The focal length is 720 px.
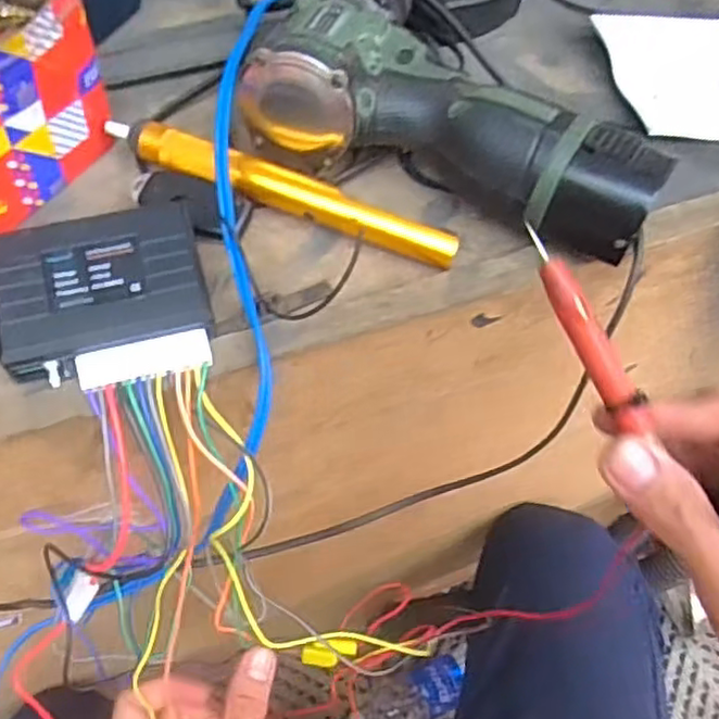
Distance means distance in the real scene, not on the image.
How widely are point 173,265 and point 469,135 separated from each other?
5.69 inches

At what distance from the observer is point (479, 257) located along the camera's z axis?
1.144ft

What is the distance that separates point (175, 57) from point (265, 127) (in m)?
0.108

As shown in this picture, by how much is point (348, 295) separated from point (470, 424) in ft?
0.551

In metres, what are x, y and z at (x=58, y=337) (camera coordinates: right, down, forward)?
(-0.121, -0.009, 0.283)

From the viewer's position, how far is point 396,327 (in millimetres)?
327

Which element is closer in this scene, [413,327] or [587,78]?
[413,327]

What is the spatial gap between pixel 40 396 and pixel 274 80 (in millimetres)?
175

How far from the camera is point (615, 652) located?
55.5cm

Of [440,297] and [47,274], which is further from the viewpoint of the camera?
[440,297]

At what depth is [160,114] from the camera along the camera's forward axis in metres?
0.393

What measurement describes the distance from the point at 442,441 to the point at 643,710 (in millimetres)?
283

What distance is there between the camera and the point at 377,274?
0.337m

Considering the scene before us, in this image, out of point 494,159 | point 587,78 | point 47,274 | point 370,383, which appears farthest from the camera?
point 587,78

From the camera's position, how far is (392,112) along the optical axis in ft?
1.109

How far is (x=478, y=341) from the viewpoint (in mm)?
371

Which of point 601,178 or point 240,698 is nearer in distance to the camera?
point 601,178

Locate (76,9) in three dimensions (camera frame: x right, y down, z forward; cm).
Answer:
(-12.6, -15.6, 31.9)

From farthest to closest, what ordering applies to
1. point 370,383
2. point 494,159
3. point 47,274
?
point 370,383
point 494,159
point 47,274

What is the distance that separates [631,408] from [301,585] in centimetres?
42.1

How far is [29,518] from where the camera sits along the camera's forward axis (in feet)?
1.095

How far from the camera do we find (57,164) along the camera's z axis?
35.0 cm

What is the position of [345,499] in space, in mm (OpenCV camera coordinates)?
(-9, 96, 490)
